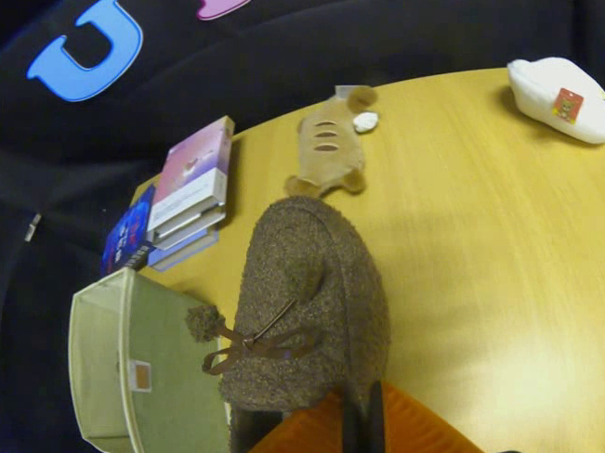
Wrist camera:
Q1. Which one's further back, the tan plush toy @ <331, 147> or the wooden table @ <535, 291>? Use a full sentence.
A1. Between the tan plush toy @ <331, 147> and the wooden table @ <535, 291>, the one lying at greater depth is the tan plush toy.

Q2. please estimate depth for the brown fuzzy shoe @ <308, 309>
Answer in inches. Use a full sentence.
A2. The brown fuzzy shoe @ <308, 309> is at a depth of 5.3 inches.

Q3. Between the spot at pixel <530, 412> and the white plush @ <568, 100>, which is further from where the shot was taken? Use a full sentence.
A3. Between the white plush @ <568, 100> and the spot at pixel <530, 412>, the object deeper in the scene is the white plush @ <568, 100>.

Q4. Distance of the spot at pixel <420, 49> from the lens in inches? Use a full sentence.
A4. The scene depth at the spot at pixel <420, 49> is 19.7 inches.

Q5. Depth to the pale green fabric storage box @ <136, 374>, please. Answer in inches. Use a full sentence.
A5. The distance between the camera and the pale green fabric storage box @ <136, 374> comes out to 10.3 inches.

